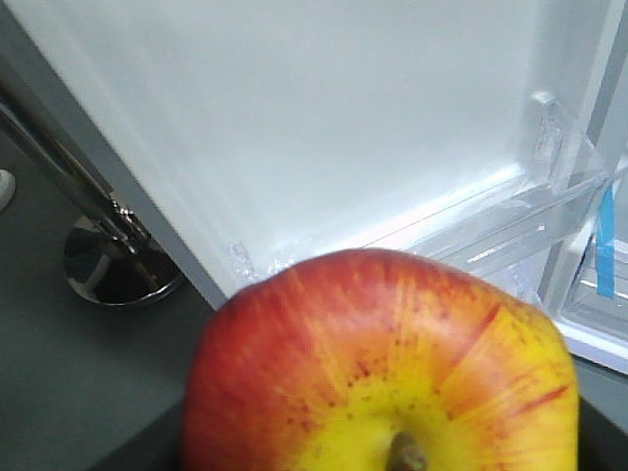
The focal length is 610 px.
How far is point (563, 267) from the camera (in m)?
0.875
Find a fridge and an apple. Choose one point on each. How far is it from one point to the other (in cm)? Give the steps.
Fridge: at (499, 140), depth ~ 49.8 cm
Apple: at (381, 406), depth ~ 8.7 cm
Offset across the image ~ 15.8 cm
Depth offset = 49.8 - 8.7 = 41.1 cm
Distance = sqrt(offset across the image**2 + depth offset**2) = sqrt(15.8**2 + 41.1**2) = 44.0 cm
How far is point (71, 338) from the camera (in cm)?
127.8
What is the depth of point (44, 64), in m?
0.249
